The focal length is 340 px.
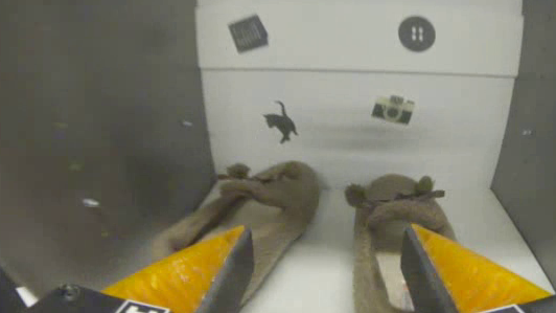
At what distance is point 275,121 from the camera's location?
36.4 cm

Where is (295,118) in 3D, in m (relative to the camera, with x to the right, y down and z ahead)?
(0.018, -0.046, 0.357)

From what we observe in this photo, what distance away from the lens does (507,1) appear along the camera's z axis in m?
0.250

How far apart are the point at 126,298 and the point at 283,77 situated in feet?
0.954

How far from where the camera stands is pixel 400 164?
0.363 metres

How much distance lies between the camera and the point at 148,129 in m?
0.273

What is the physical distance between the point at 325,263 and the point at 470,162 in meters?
0.216

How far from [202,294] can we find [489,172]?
37.7cm

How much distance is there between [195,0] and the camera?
1.018 feet

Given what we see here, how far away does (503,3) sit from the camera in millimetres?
253

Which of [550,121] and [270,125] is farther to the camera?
[270,125]

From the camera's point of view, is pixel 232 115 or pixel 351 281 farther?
pixel 232 115

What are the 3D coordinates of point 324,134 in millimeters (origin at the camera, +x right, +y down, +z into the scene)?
(50, -27, 361)

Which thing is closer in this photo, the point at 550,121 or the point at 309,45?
the point at 550,121

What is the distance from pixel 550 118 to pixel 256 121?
0.987ft

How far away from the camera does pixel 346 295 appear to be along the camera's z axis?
24.7cm

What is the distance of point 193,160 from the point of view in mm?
357
